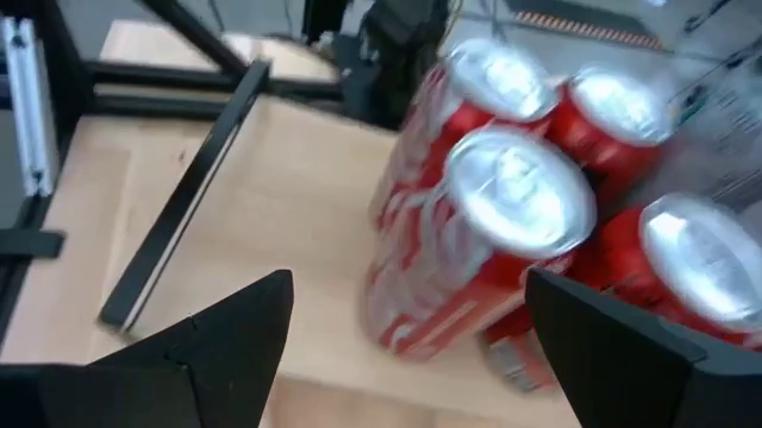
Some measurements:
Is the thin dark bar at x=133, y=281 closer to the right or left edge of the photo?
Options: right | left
left
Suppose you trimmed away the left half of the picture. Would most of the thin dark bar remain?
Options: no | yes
no
